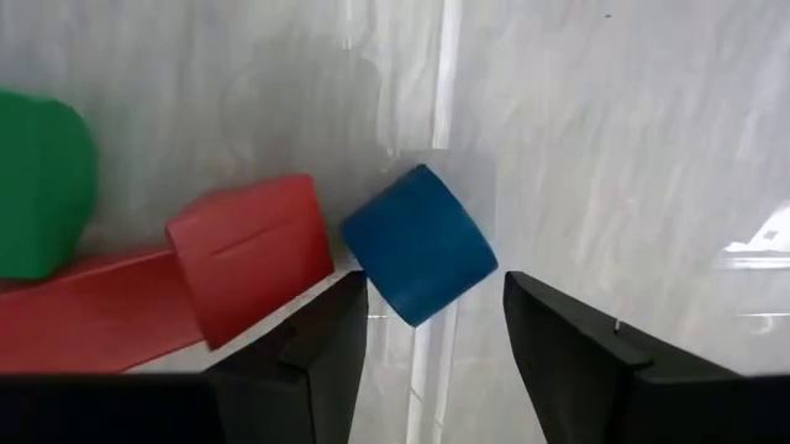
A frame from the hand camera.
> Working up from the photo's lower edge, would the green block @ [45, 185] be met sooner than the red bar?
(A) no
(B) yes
(A)
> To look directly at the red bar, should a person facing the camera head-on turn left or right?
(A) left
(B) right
(B)
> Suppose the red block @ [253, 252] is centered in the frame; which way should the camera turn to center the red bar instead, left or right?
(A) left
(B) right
(A)
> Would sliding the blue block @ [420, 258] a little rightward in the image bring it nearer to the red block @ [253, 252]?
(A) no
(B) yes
(A)
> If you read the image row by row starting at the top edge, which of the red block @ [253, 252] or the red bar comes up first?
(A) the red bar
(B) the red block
(B)
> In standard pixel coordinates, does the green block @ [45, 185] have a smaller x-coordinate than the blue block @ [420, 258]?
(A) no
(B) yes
(B)
